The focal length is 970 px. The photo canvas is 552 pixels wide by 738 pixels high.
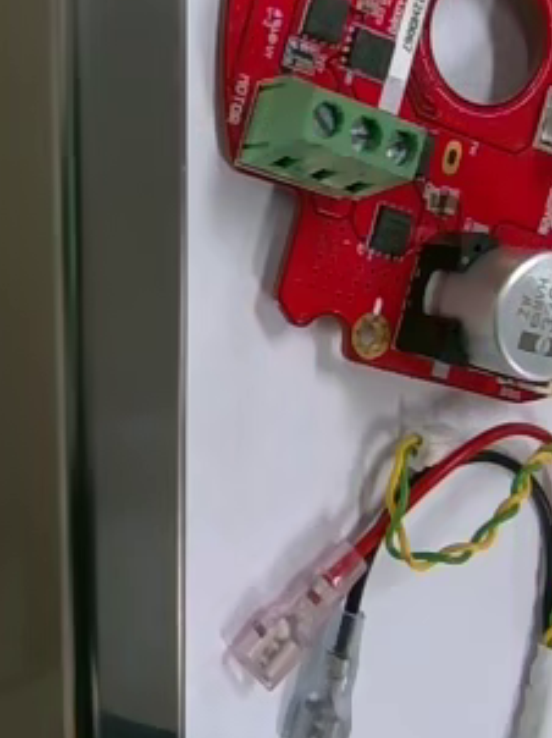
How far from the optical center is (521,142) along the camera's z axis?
0.463 ft

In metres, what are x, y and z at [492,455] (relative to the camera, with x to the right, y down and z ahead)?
(0.034, 0.013, 0.160)

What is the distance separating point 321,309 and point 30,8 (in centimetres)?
5.5

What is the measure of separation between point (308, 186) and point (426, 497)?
2.21 inches

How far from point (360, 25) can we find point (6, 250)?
56mm

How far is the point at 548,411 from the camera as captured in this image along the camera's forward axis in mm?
167

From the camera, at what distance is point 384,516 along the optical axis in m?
0.150

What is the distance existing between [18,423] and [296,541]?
50mm

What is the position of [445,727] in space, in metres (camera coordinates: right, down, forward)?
(0.028, 0.061, 0.173)

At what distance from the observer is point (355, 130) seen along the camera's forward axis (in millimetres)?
117

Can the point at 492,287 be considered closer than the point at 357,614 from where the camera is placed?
Yes

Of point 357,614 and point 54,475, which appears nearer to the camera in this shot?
point 54,475

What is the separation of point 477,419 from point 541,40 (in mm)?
57

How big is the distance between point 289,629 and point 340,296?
50 millimetres

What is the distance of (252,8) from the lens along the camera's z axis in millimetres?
118

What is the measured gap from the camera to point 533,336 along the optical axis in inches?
5.02

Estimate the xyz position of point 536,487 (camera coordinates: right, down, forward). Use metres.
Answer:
(0.043, 0.019, 0.169)

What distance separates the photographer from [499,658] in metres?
0.177

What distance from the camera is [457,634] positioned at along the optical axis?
0.169 meters

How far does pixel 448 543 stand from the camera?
0.161m
